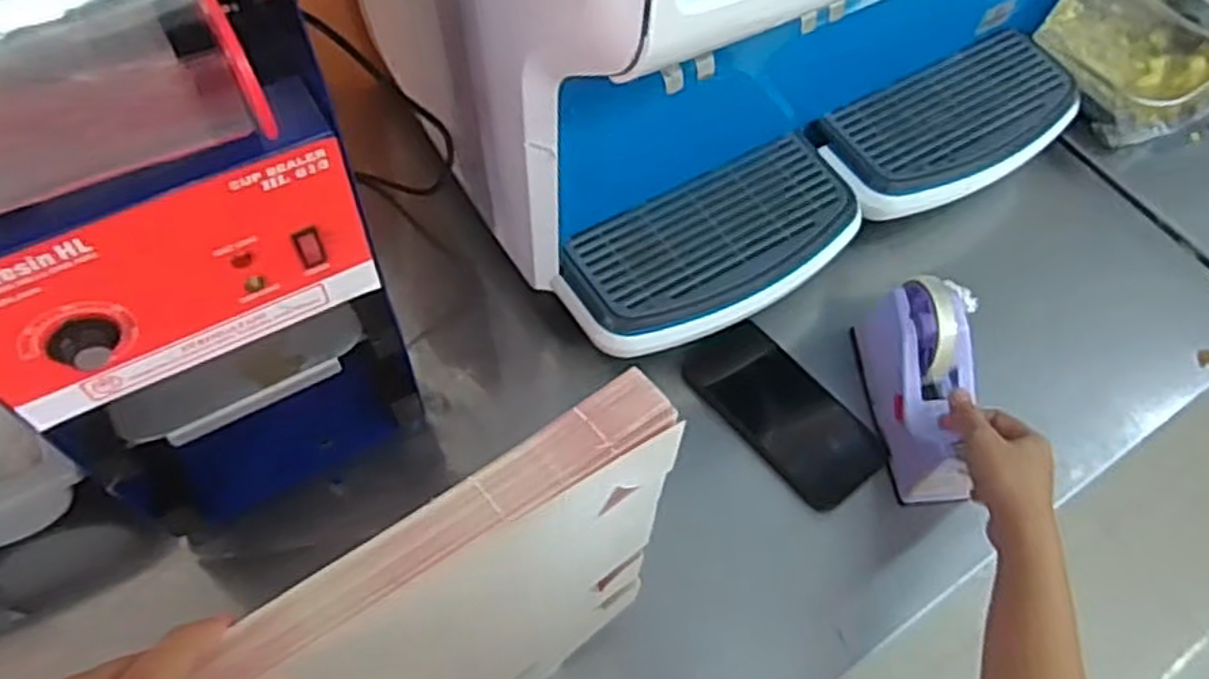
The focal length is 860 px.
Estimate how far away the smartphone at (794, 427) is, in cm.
71.2
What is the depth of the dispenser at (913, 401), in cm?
67.2
